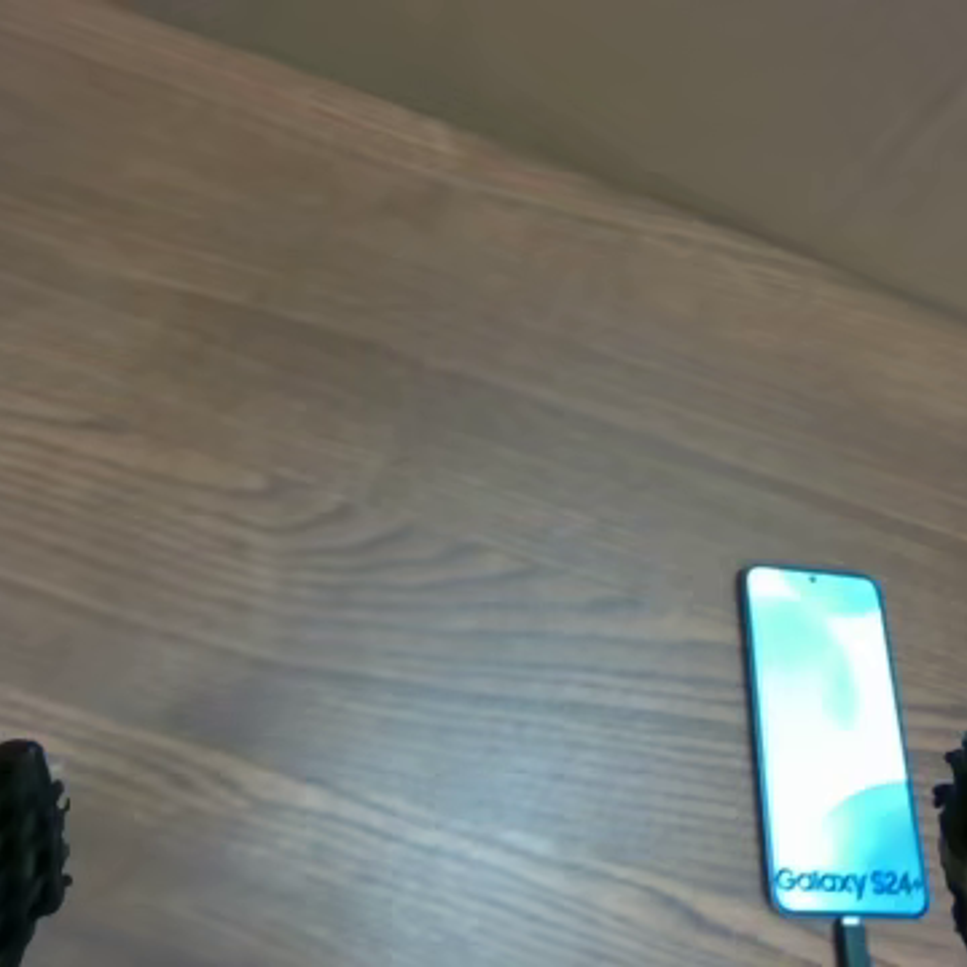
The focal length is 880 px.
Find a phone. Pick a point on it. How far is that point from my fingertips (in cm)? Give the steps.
Where the fingertips would meet: pixel (471, 794), depth ≈ 9.5 cm
Phone: pixel (844, 860), depth ≈ 38.3 cm
Forward = object depth - fingertip depth = 38.3 - 9.5 = 28.8 cm
Right of the fingertips ≈ 16.2 cm
Down from the fingertips ≈ 13.2 cm
Distance = sqrt(forward^2 + right^2 + down^2) = sqrt(28.8^2 + 16.2^2 + 13.2^2) = 35.6 cm
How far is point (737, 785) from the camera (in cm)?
39.5
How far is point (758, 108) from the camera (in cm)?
46.9
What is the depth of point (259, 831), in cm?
34.5
